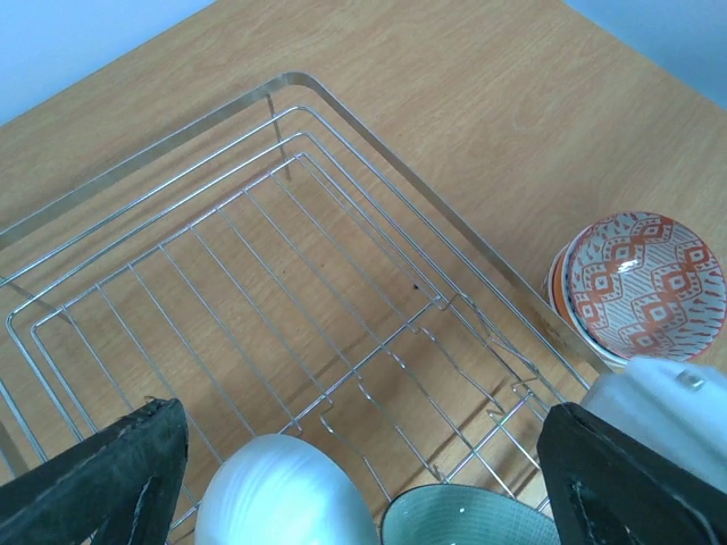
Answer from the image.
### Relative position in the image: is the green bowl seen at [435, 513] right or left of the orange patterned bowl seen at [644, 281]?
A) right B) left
B) left

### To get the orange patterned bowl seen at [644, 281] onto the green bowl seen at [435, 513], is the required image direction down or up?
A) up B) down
B) down

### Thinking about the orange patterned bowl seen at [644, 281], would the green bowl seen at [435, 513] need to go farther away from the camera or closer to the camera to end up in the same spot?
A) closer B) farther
B) farther

